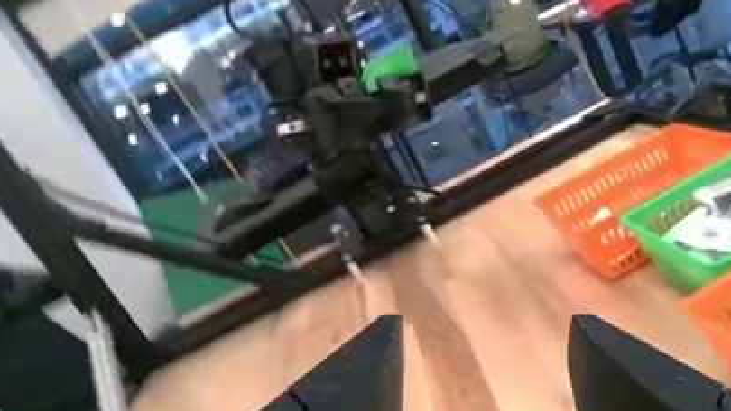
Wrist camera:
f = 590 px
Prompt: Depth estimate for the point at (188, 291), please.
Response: About 9.9 ft

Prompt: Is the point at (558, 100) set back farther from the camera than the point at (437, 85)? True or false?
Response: True

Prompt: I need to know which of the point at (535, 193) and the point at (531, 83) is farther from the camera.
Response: The point at (531, 83)

